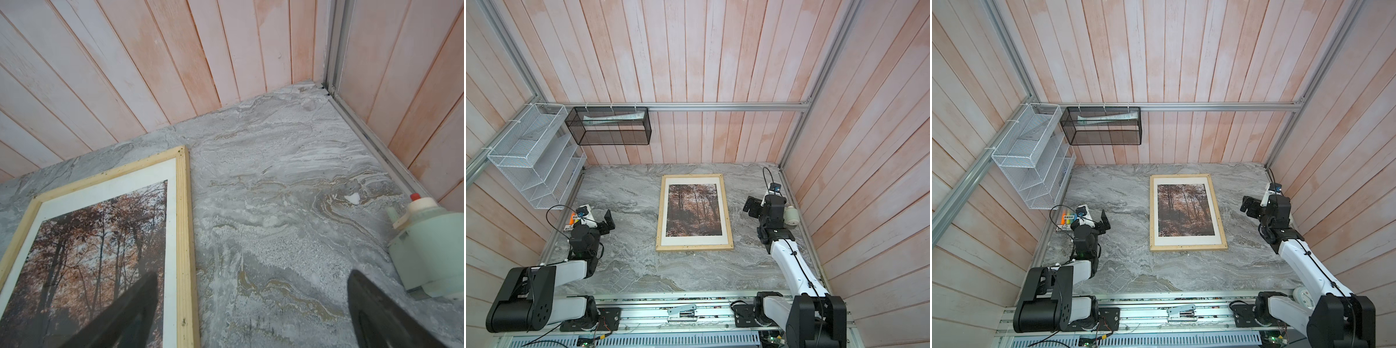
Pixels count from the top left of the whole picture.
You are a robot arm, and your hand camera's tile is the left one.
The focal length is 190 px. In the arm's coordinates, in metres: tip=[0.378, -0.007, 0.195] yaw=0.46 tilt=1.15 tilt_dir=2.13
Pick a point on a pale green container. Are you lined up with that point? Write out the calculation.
Pale green container: at (444, 250)
Going straight down, the gripper lands at: (281, 313)
Gap right in the picture ≈ 0.153 m
Gap up in the picture ≈ 0.035 m
Picture right, in the arm's axes = (cos(yaw), sin(yaw)) = (cos(0.46), sin(0.46)) = (0.896, 0.444)
Picture up, in the arm's axes = (-sin(yaw), cos(yaw)) = (-0.444, 0.896)
Move = gap right · picture right + gap up · picture up = 0.153 · (0.896, 0.444) + 0.035 · (-0.444, 0.896) = (0.122, 0.099) m
New position = tip + move = (0.378, -0.007) + (0.122, 0.099) = (0.500, 0.092) m
Distance to move = √(0.122² + 0.099²) = 0.157 m
Lined up (within 0.02 m)? 0.157 ≥ 0.02, so no
